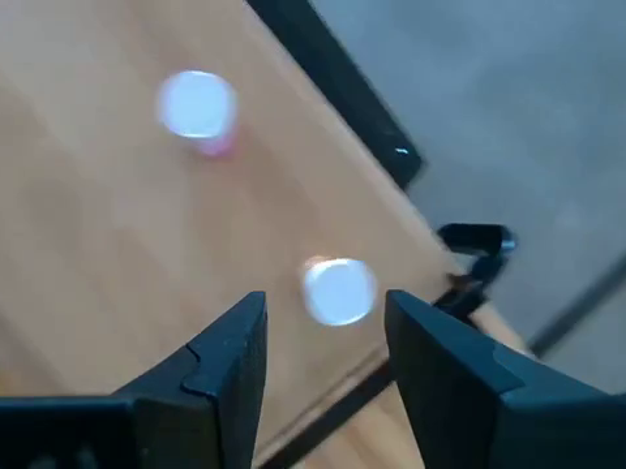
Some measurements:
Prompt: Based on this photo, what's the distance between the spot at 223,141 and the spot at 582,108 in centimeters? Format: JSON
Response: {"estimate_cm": 150.5}

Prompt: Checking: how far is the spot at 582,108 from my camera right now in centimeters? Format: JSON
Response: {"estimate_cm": 136.1}

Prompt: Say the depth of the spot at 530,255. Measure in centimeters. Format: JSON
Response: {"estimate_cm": 135.2}

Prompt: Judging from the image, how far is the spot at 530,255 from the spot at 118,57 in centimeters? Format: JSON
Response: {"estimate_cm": 138.9}

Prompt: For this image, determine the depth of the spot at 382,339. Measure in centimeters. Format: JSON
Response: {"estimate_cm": 23.7}

